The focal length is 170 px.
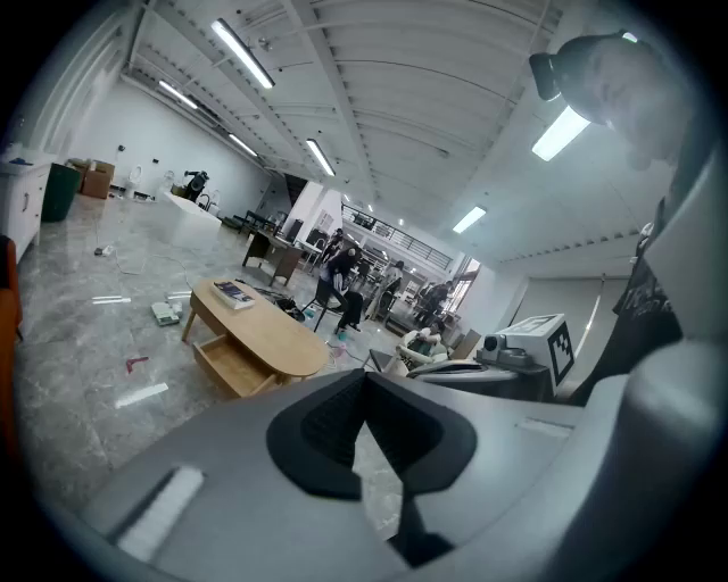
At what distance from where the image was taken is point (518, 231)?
2.392 metres

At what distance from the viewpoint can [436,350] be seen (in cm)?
284.6

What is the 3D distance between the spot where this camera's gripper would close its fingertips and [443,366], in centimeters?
10.4

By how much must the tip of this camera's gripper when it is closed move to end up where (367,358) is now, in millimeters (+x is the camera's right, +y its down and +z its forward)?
(37, 605, 1416)

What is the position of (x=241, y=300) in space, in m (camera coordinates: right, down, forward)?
(-0.767, 0.081, 0.955)

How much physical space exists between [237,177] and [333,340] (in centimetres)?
602.5

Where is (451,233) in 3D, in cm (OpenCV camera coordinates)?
(232.7, -144.3, 415.7)

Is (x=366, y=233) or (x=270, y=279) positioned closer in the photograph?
(x=270, y=279)

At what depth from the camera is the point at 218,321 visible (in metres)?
0.743

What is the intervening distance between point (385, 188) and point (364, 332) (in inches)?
131.75

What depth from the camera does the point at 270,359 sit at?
0.726 metres

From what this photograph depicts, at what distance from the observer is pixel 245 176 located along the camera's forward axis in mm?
4455

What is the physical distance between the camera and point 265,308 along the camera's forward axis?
113.1 cm

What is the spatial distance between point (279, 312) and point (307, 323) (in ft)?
3.602

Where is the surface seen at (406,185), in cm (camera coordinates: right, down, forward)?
(90.7, -213.4, 322.3)

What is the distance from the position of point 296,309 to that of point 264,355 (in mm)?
1474

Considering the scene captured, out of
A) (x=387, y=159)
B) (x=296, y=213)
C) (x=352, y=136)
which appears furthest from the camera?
(x=296, y=213)

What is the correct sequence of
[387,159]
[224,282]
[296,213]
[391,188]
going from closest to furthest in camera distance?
1. [224,282]
2. [387,159]
3. [391,188]
4. [296,213]

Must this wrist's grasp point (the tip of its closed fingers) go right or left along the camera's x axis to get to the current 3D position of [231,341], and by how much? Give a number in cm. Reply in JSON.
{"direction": "left", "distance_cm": 73.0}

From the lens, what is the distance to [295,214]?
5.017 m

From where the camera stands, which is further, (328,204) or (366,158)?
(328,204)

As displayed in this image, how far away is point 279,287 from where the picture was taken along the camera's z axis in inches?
112.47

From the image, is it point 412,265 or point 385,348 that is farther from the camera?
point 412,265

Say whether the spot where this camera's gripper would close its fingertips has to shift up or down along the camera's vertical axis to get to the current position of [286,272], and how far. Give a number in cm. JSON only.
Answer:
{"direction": "up", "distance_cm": 32.8}

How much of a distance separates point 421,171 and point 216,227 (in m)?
3.654

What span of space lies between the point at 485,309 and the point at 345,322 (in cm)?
357.5

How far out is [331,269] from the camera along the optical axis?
199.5cm
